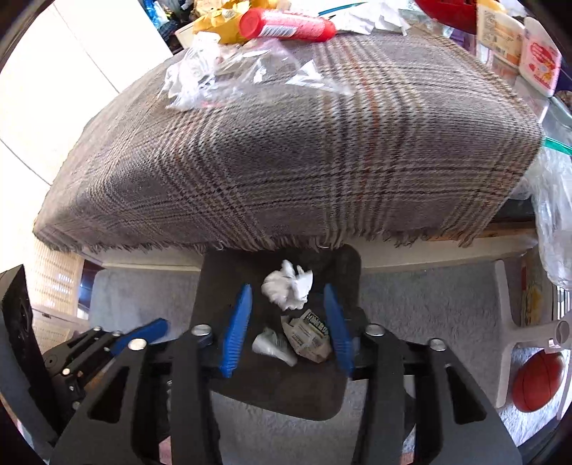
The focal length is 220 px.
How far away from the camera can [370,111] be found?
9.4 cm

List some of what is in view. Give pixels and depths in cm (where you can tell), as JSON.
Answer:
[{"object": "pale shaggy carpet", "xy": [410, 307], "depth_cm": 37.3}, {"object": "small white scrap", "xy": [270, 345]}, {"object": "dark bin", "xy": [222, 286], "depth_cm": 25.1}, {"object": "crumpled white tissue", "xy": [287, 288]}, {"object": "plaid cloth", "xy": [286, 161], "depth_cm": 12.7}, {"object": "red tube", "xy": [286, 23]}]

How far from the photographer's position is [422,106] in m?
0.09

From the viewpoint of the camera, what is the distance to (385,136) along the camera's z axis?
0.10 metres

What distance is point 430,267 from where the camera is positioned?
386mm

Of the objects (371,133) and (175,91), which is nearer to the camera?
(371,133)

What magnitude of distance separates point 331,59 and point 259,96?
0.233ft

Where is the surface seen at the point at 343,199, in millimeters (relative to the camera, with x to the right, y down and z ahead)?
(43, -27, 159)

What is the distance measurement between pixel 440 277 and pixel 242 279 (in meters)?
0.40

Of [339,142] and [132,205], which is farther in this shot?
[132,205]

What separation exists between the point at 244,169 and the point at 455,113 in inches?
5.36

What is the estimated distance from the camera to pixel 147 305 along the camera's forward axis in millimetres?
534

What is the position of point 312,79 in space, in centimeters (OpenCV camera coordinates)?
(1.8, -10.3, 11.8)

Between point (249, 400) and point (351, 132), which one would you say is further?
point (249, 400)

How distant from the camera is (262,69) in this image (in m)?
0.15

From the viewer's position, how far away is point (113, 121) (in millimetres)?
261

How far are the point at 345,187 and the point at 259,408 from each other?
470 mm

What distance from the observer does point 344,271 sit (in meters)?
0.22
